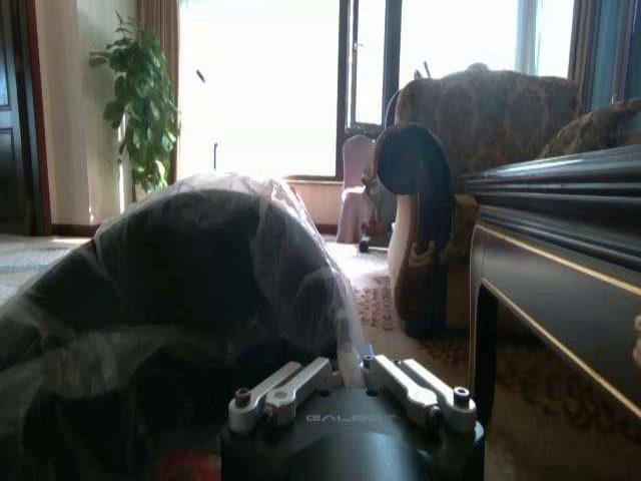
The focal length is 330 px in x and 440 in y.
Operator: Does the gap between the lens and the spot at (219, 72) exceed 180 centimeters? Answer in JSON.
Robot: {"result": true}
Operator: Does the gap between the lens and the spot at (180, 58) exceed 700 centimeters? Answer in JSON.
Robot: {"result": false}
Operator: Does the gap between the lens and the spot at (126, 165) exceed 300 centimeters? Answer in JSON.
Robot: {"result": true}
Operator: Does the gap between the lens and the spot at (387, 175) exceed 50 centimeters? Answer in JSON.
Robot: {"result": true}
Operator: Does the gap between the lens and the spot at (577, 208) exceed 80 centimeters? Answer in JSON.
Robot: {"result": false}
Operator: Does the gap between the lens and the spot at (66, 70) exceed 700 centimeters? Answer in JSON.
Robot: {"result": false}
